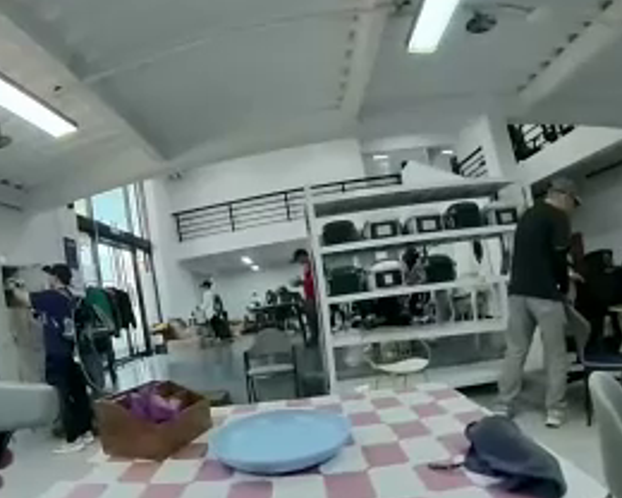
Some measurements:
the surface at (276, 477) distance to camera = 0.46 m.
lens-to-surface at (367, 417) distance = 0.70 m.
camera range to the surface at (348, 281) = 3.15 m.
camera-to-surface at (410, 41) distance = 2.32 m.
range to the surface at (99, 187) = 3.60 m.
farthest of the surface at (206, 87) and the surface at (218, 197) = The surface at (218, 197).
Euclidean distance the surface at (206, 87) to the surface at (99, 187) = 1.70 m.
